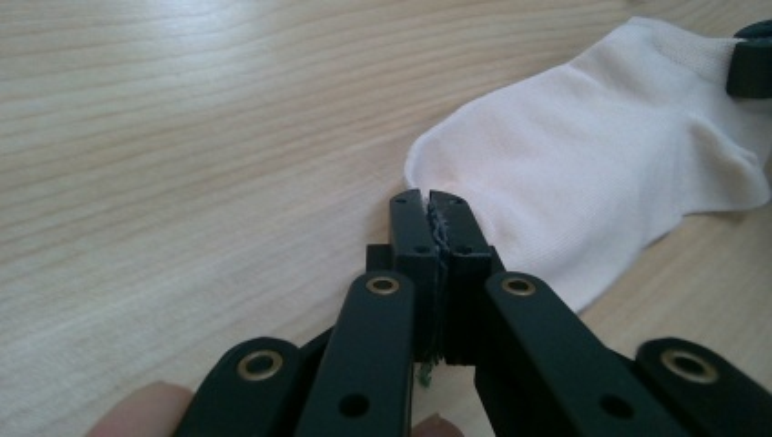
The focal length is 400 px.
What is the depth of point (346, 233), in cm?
12.1
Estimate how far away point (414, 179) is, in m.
0.119
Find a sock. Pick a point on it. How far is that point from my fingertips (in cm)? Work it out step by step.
Where the fingertips would meet: pixel (419, 244), depth ≈ 11.4 cm
Sock: pixel (612, 146), depth ≈ 14.2 cm
Forward = object depth - fingertip depth = 14.2 - 11.4 = 2.8 cm
Right of the fingertips ≈ 7.2 cm
Down from the fingertips ≈ -3.4 cm
Total distance = sqrt(forward^2 + right^2 + down^2) = sqrt(2.8^2 + 7.2^2 + (-3.4)^2) = 8.4 cm
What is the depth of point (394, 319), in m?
0.065
